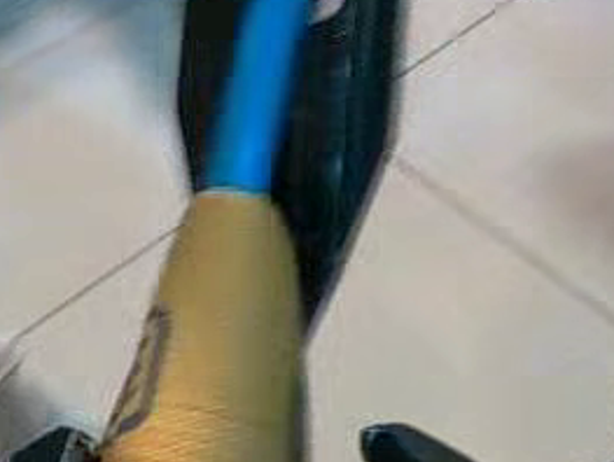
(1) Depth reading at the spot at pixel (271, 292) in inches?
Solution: 4.3
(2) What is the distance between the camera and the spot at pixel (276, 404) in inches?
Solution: 4.0
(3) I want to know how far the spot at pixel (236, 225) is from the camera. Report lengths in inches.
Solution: 4.4
